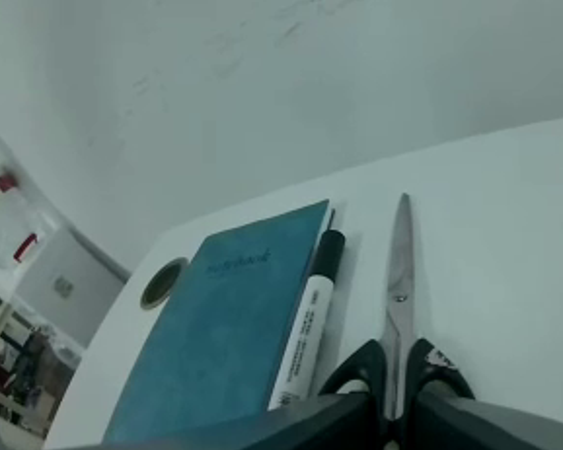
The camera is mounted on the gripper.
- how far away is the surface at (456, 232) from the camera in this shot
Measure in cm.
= 15.1
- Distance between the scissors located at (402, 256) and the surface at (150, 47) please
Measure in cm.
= 55.7
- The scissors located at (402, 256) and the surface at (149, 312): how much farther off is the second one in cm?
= 14.4
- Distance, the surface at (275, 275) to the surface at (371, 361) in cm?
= 9.9
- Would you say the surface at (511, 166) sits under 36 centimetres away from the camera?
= Yep
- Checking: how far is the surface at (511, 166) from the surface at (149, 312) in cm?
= 35.1
